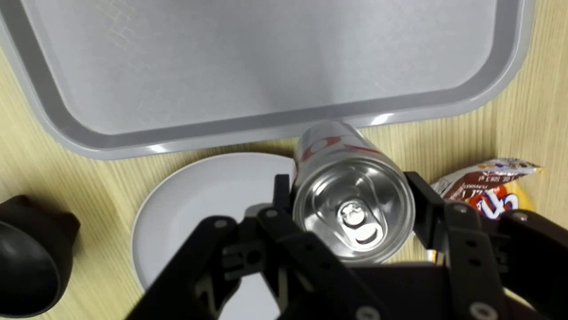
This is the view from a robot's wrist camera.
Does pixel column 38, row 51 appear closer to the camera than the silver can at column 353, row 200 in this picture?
Nope.
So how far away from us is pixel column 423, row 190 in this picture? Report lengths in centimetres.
14.2 centimetres.
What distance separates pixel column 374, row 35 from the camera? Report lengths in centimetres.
26.5 centimetres.
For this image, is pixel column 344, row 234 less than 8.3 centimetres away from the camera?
Nope.
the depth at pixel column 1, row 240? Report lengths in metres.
0.340 metres.
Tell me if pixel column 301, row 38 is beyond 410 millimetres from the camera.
Nope.
